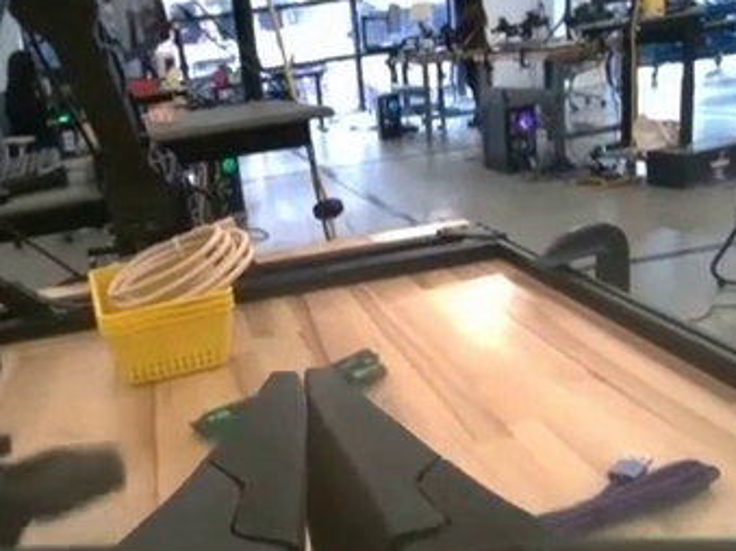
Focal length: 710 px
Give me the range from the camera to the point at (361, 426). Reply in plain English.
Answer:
The point at (361, 426) appears at a camera distance of 3.4 in.
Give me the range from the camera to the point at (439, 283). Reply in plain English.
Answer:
The point at (439, 283) appears at a camera distance of 30.4 in.
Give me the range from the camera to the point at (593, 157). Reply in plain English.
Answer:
The point at (593, 157) appears at a camera distance of 197.0 in.
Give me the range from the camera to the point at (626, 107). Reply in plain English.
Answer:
The point at (626, 107) appears at a camera distance of 188.9 in.
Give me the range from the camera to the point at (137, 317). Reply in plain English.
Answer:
The point at (137, 317) appears at a camera distance of 21.9 in.
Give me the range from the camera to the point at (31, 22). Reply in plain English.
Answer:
The point at (31, 22) appears at a camera distance of 20.0 in.
